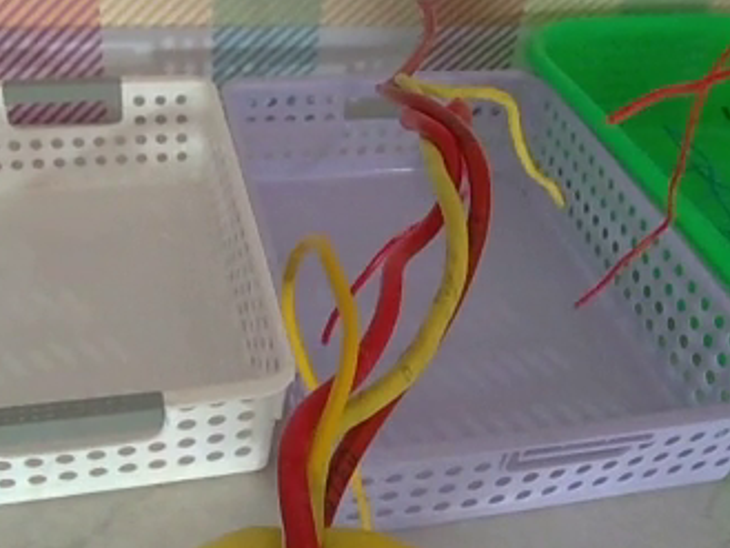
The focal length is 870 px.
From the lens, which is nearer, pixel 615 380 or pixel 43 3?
pixel 615 380

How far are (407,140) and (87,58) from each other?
261 millimetres

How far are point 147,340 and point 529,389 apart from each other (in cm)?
23.2

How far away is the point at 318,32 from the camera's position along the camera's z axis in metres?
0.707

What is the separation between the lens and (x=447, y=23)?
0.733m

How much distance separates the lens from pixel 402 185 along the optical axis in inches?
26.74

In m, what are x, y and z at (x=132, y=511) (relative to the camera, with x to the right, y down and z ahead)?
(-0.119, 0.121, 0.438)

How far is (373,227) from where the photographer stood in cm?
63.5

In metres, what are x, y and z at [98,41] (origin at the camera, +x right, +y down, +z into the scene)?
(-0.209, -0.183, 0.666)

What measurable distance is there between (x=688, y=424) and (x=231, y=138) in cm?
31.6

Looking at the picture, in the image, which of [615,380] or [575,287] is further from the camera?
[575,287]

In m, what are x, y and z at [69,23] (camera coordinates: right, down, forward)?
(-0.227, -0.193, 0.650)

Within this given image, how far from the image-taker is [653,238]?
1.818 ft

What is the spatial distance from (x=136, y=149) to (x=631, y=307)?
360 millimetres

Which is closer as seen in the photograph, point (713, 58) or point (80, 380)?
point (80, 380)

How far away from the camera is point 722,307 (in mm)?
502

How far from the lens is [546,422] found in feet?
1.703

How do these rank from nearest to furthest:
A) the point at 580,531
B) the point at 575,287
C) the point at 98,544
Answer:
the point at 98,544
the point at 580,531
the point at 575,287

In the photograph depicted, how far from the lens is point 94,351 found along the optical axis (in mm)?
509

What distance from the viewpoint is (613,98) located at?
29.89 inches

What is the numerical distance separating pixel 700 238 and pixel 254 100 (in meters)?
0.308

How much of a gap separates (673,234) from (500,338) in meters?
0.122

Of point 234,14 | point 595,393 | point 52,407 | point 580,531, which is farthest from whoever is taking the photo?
point 234,14
